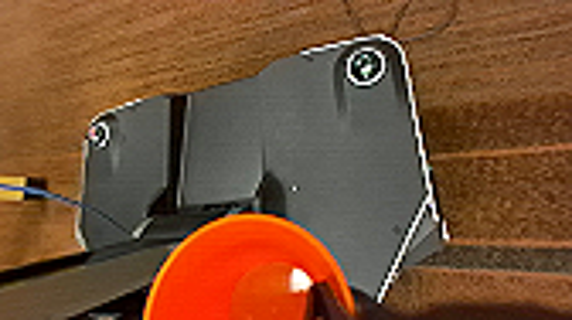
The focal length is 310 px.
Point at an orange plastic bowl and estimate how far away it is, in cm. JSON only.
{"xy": [240, 274], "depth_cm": 17.0}
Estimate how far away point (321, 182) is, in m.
0.439
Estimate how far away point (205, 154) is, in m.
0.580
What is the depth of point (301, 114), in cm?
47.1
